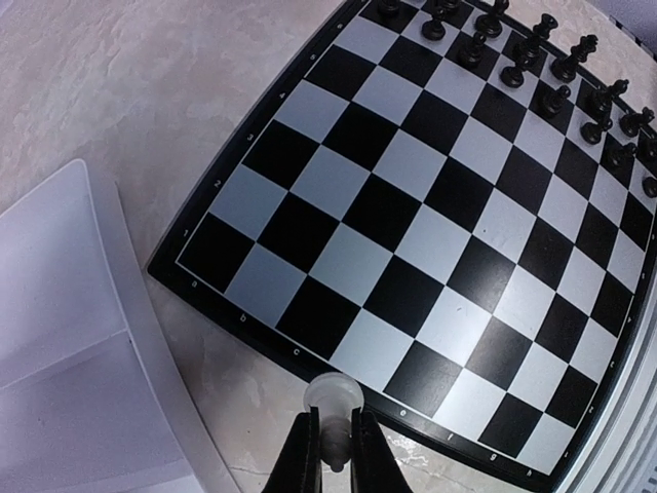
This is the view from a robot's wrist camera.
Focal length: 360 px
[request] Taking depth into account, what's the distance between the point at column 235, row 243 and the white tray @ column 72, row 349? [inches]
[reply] about 5.4 inches
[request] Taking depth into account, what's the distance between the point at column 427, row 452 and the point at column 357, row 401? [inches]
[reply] about 4.7 inches
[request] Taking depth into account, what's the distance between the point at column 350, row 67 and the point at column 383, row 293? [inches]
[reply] about 5.3 inches
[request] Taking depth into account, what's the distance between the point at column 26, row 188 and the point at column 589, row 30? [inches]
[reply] about 19.6 inches
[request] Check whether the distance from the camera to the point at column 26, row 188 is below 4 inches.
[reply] no
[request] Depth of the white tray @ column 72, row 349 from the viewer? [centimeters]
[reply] about 18.9 centimeters
